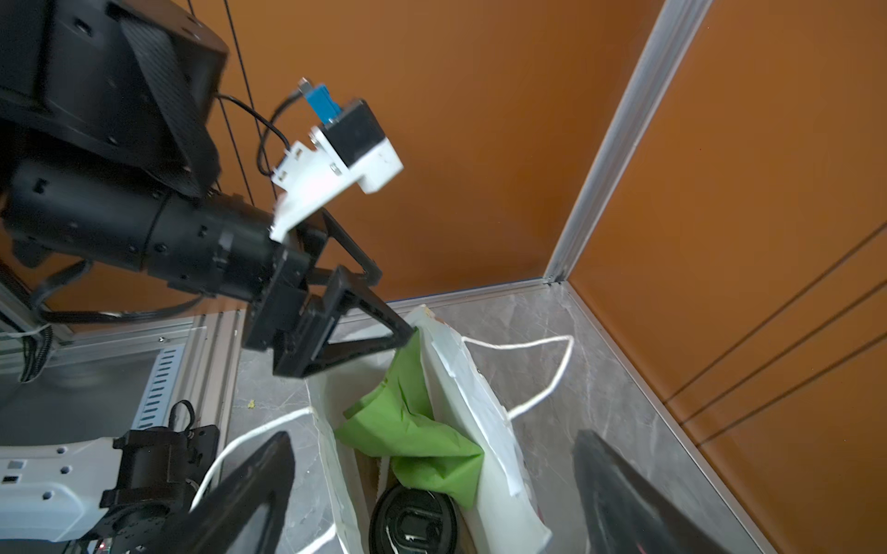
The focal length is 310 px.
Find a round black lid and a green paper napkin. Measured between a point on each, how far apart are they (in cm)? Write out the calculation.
Round black lid: at (412, 520), depth ≈ 30.2 cm
Green paper napkin: at (412, 432), depth ≈ 28.4 cm
Offset in the image plane ≈ 8.9 cm
Depth offset = 30.2 − 28.4 = 1.8 cm
Total distance = √(offset in the image plane² + depth offset²) = √(8.9² + 1.8²) = 9.1 cm
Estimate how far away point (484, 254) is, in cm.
72.2
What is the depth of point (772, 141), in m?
0.411
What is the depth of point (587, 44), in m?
0.481
